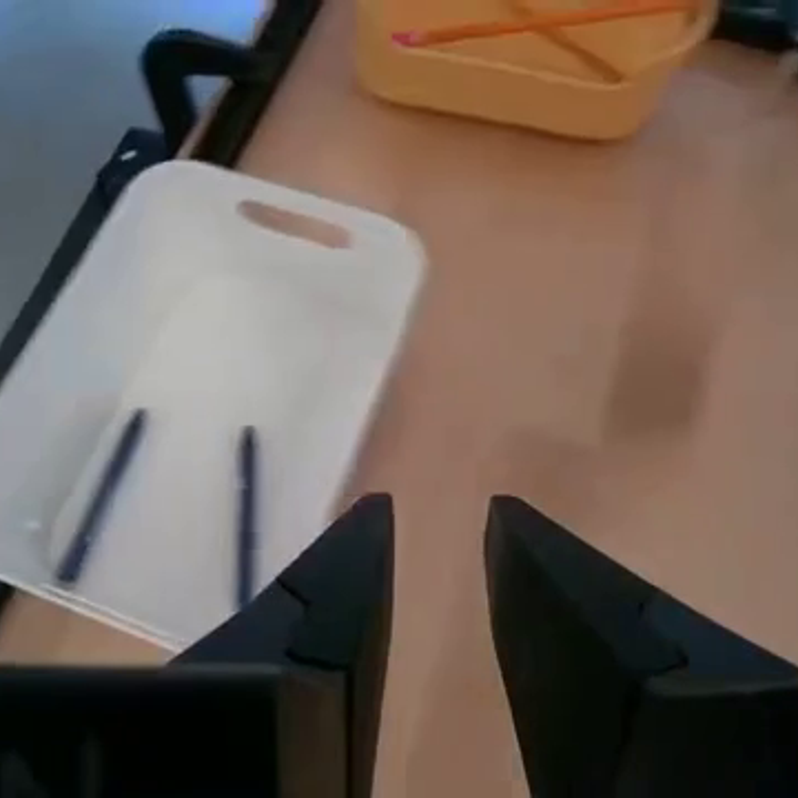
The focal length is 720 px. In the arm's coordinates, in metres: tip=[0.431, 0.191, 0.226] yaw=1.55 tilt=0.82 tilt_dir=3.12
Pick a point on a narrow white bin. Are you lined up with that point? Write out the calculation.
Narrow white bin: at (193, 422)
Going straight down, the gripper lands at: (398, 684)
Gap right in the image: about -0.102 m
Gap up in the image: about 0.122 m
Image right, in the arm's axes = (cos(yaw), sin(yaw)) = (cos(1.55), sin(1.55)) = (0.021, 1.000)
Image up, in the arm's axes = (-sin(yaw), cos(yaw)) = (-1.000, 0.021)
Move = gap right * image right + gap up * image up = -0.102 * (0.021, 1.000) + 0.122 * (-1.000, 0.021) = (-0.124, -0.099) m
New position = tip + move = (0.431, 0.191) + (-0.124, -0.099) = (0.307, 0.092) m
Length of the move = sqrt((-0.124)^2 + (-0.099)^2) = 0.159 m
Lined up (within 0.02 m)? 0.159 >= 0.02, so no
